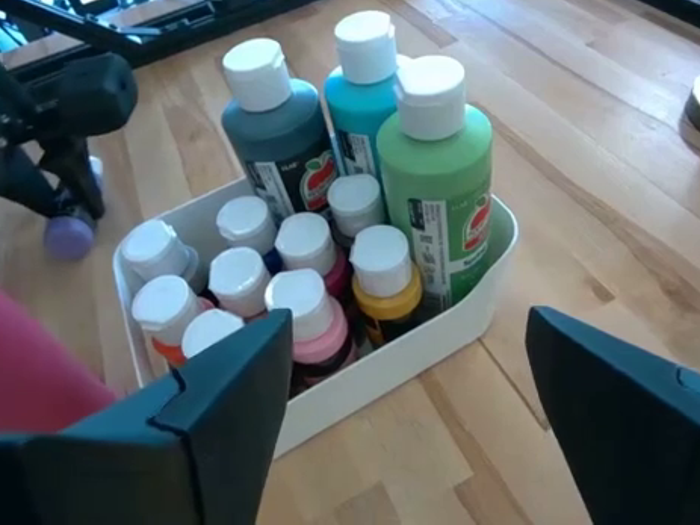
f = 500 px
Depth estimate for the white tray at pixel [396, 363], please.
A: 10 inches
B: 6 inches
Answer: A: 10 inches
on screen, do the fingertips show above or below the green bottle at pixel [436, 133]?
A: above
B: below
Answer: B: below
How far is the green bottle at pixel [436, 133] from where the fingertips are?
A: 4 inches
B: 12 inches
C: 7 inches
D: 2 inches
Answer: A: 4 inches
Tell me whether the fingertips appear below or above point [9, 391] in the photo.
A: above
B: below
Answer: A: above
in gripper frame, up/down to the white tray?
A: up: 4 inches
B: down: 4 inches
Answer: B: down: 4 inches
